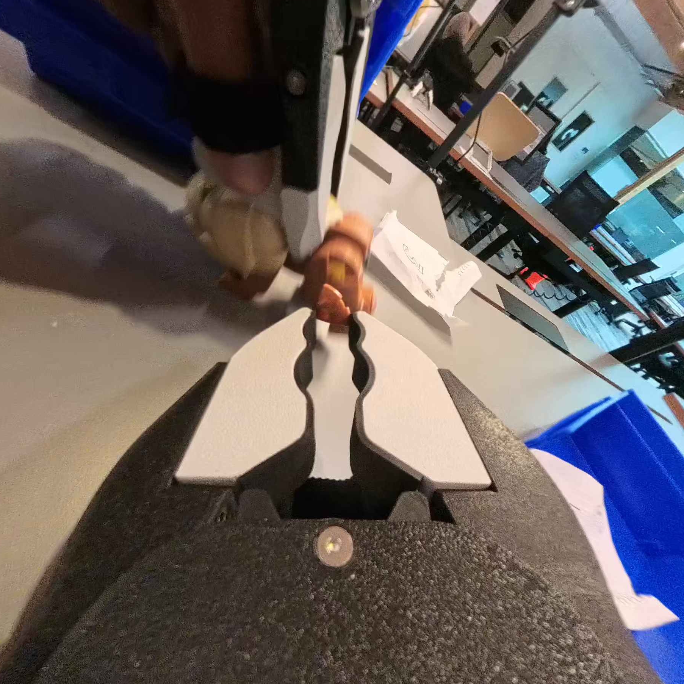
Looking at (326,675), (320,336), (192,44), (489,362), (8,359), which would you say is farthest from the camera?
(489,362)

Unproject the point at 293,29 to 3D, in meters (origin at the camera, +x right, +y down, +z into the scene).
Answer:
(-0.013, -0.082, 0.077)

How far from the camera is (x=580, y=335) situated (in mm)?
947

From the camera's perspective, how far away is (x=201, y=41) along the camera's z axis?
0.274 feet

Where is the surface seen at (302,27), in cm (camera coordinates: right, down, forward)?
(-1.0, -8.2, 7.7)

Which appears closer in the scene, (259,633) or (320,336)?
(259,633)

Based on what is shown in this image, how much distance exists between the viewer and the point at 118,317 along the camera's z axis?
15.1 centimetres

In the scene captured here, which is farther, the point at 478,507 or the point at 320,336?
the point at 320,336

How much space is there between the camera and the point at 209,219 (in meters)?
0.148

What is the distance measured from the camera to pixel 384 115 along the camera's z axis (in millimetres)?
1442

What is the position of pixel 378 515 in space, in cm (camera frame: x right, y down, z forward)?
(2.0, 9.6, 17.2)

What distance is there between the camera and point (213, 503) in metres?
0.059

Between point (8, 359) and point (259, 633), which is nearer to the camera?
point (259, 633)

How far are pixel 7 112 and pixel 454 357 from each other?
0.378 m

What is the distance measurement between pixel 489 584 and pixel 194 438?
0.063 meters

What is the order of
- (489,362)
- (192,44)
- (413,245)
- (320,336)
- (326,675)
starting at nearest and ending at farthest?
1. (326,675)
2. (192,44)
3. (320,336)
4. (413,245)
5. (489,362)

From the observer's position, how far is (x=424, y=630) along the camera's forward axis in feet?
0.141

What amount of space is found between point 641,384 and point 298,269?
4.501 ft

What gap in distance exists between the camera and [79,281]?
149mm

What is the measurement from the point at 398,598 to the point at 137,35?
28.4 cm

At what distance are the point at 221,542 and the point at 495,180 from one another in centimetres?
211.0

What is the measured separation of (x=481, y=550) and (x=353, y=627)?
2.3 cm

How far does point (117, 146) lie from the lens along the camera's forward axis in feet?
0.681
